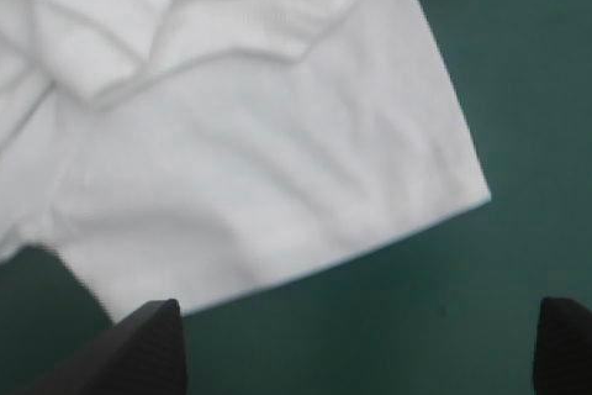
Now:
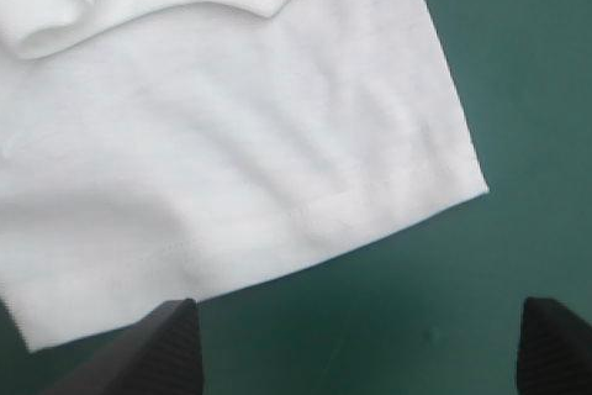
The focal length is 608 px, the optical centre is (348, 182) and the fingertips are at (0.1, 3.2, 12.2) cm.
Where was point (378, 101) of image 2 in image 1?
[395, 126]
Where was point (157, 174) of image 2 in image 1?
[211, 193]
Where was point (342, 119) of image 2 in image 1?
[364, 142]
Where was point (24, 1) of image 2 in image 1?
[90, 61]
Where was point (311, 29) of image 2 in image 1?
[334, 68]
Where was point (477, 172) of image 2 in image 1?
[482, 183]
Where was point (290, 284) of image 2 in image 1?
[326, 276]
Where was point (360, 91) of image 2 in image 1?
[379, 118]
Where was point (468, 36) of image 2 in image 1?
[473, 65]
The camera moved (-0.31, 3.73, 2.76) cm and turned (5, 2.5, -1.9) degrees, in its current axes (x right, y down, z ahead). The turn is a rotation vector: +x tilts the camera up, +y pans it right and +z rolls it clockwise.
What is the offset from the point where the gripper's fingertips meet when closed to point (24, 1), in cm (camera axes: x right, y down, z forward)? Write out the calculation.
In image 1: (90, 61)
Lens distortion: small
Corrected for the turn = (90, 61) rotated by (-5, -2.5, 1.9) degrees = (65, 105)
Shift in y = 105 − 1 = 104 px
Pixels from centre = 105 − 182 = -77 px
Depth = (focal length × move down − pixels from centre × move ahead) / shift = (608 × 3.73 − (-77) × 2.76) / 104 = (2267.84 − (-212.52)) / 104 = 2480.36 / 104 = 23.8 cm
Right of the camera = (x − centre x) × depth / focal length = (24 − 348) × 23.8 / 608 = -12.7 cm
Down from the camera = (y − centre y) × depth / focal length = (1 − 182) × 23.8 / 608 = -7.1 cm
Offset = (right, down, depth) − fingertips = (-12.7, -7.1, 23.8) − (0.1, 3.2, 12.2) = (-12.8, -10.3, 11.6) cm
Between the fingers? no
